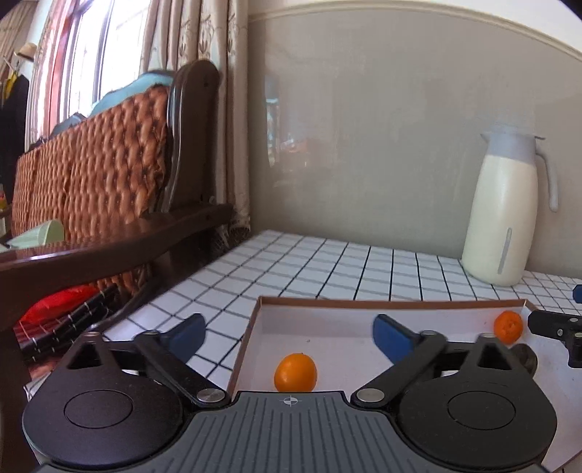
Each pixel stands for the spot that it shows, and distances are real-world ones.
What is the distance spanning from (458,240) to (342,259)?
0.268 m

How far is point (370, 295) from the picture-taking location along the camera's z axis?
1.172ft

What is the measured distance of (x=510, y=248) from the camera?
0.336 metres

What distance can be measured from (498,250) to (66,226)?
41.24 inches

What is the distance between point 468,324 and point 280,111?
1.798 feet

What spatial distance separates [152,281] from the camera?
1.603 feet

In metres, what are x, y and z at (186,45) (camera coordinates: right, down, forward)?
(-0.255, -0.503, 0.488)

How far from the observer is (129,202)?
48.9 centimetres

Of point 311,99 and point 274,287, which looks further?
point 311,99

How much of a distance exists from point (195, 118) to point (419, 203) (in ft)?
1.622

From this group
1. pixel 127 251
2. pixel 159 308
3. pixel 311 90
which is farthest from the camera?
pixel 311 90

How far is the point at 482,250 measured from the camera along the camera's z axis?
1.229 feet

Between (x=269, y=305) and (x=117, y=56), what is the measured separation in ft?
4.434

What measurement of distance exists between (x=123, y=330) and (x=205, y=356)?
0.360 feet

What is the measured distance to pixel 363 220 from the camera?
1.863 ft

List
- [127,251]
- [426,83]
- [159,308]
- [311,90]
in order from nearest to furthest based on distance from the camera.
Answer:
[159,308] → [127,251] → [426,83] → [311,90]

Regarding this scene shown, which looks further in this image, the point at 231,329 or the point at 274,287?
the point at 274,287

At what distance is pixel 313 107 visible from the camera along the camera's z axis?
1.741 feet

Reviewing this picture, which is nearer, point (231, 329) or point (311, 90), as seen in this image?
point (231, 329)

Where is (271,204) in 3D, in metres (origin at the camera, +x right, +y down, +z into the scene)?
(-0.047, -0.111, 0.639)

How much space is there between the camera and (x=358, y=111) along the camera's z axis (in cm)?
50.0

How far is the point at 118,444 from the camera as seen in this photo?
0.121 feet

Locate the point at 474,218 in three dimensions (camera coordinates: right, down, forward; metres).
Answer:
(0.316, -0.057, 0.390)
